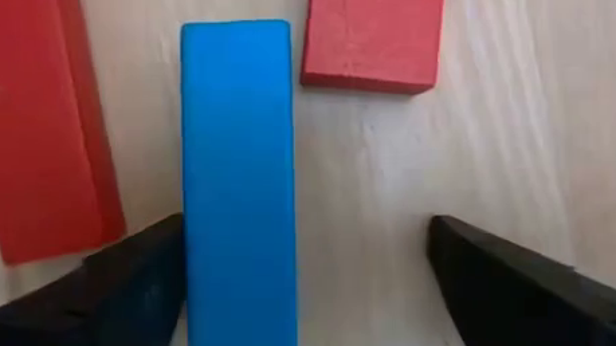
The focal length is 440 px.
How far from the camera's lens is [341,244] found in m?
0.095

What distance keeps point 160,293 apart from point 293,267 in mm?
25

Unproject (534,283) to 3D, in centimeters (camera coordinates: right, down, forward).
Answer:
(3.7, 1.8, 7.5)

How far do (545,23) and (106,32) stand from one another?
3.69 inches

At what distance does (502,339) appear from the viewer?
0.271ft

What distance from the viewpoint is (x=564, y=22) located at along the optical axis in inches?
3.71

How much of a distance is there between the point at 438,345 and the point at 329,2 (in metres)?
0.077

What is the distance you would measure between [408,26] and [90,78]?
0.069m

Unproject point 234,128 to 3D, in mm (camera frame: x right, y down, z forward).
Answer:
(-13, -8, 77)

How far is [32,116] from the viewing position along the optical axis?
8.2cm

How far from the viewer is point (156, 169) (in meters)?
0.091

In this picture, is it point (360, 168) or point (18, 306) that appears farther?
point (360, 168)

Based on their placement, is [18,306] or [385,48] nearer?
[18,306]

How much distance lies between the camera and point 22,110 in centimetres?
8.2

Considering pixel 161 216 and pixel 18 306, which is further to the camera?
pixel 161 216

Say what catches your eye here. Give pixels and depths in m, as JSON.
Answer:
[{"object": "red block", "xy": [31, 160], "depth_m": 0.083}, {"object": "single blue block", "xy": [235, 185], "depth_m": 0.078}]

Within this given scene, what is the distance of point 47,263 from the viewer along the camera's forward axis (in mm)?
94

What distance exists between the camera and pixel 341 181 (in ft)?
0.308
